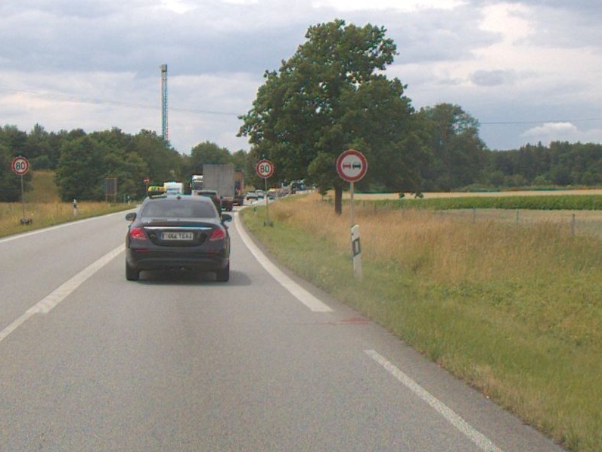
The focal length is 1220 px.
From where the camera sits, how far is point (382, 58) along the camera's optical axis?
7750 cm

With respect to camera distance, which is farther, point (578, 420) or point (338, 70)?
point (338, 70)

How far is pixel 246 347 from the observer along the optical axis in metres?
12.2

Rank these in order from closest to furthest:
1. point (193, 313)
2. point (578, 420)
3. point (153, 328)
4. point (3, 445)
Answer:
point (3, 445) < point (578, 420) < point (153, 328) < point (193, 313)

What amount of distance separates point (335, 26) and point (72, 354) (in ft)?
215

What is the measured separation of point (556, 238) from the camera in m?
29.8

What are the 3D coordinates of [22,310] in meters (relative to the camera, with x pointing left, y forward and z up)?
(3.55, 15.39, -1.03)

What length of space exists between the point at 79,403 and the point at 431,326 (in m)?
4.74

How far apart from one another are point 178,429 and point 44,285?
495 inches

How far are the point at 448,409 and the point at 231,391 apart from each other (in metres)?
1.69

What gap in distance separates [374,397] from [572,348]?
416cm

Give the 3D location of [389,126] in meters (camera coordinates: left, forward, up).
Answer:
(-5.39, 75.59, 5.79)

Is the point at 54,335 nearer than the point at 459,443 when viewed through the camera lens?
No

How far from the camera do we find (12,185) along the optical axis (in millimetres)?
52175

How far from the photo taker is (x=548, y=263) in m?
26.4

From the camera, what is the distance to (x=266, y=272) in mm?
24054

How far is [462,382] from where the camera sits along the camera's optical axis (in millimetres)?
10064

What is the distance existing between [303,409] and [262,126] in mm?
67117

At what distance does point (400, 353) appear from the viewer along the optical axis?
11.8m

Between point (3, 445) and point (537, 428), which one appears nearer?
point (3, 445)

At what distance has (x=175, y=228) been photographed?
19781 millimetres

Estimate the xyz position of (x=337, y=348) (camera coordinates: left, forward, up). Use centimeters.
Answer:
(-36, 1209, -114)

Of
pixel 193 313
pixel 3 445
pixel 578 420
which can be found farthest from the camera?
pixel 193 313
